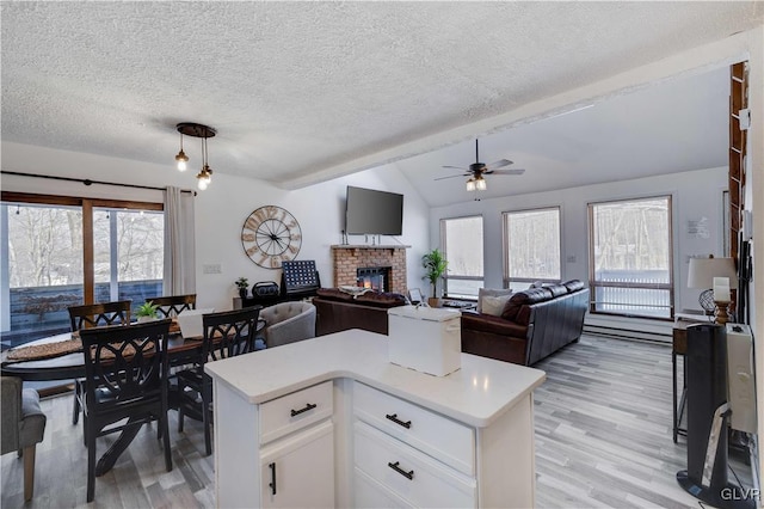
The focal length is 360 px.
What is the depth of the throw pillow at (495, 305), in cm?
376.5
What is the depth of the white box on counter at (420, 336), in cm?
146.0
